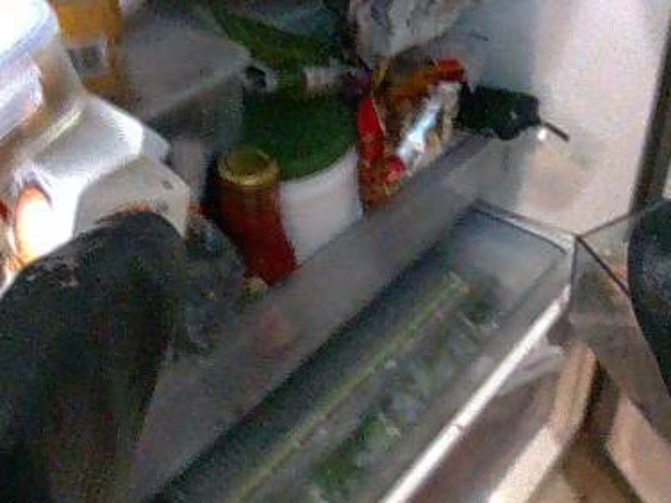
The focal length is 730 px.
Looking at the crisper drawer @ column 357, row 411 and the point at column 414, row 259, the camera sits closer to the crisper drawer @ column 357, row 411.
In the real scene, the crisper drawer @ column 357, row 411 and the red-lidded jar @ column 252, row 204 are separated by 7.6 inches, point to point.
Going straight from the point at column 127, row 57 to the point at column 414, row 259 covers 11.9 inches.
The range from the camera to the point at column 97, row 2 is 16.8 inches.
